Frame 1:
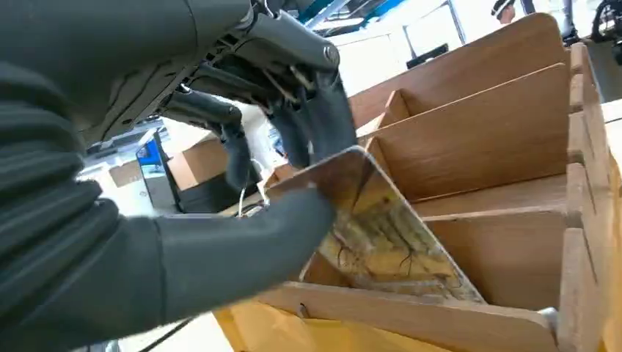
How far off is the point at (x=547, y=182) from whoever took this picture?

16.4 cm

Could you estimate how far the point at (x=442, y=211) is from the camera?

18.9 cm

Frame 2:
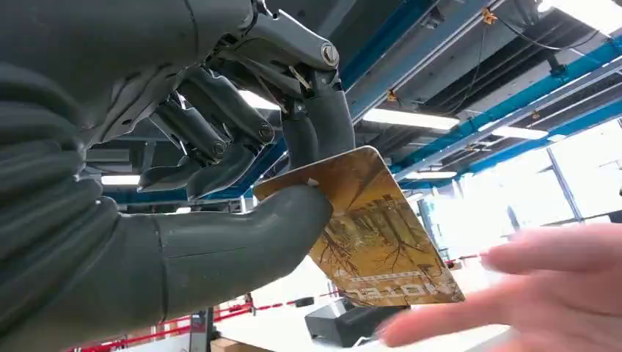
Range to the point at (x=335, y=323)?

45.1 cm

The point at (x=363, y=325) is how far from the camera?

44.8 cm

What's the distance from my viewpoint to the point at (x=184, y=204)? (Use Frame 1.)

119.9 cm

